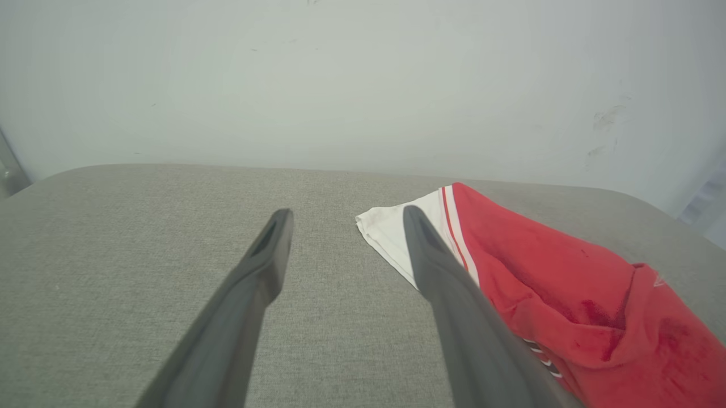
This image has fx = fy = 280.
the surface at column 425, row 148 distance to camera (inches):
26.3
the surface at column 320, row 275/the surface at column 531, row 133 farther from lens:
surface at column 531, row 133
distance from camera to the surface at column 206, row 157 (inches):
24.7
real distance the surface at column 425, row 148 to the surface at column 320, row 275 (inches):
19.2
